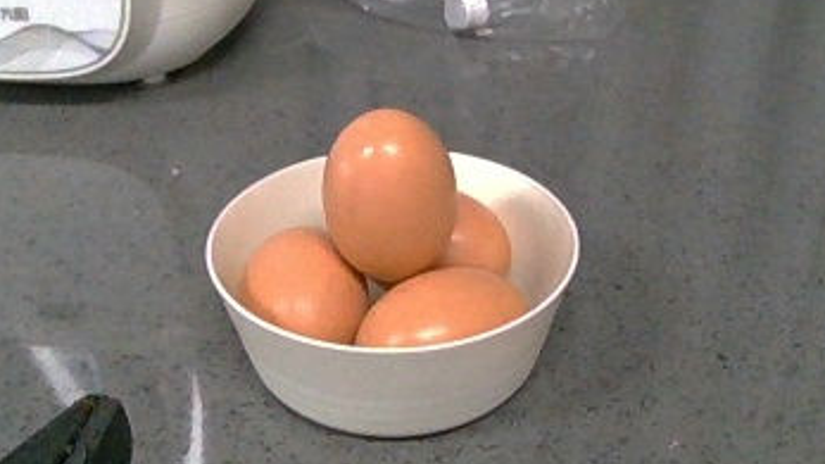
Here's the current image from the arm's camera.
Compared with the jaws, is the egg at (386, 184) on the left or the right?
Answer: Left, as far as I can tell.
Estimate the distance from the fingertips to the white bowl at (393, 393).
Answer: 17.4 cm.
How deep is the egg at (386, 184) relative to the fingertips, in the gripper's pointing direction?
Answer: 17.2 cm in the pointing direction.
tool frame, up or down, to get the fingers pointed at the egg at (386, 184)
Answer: The gripper should go down.
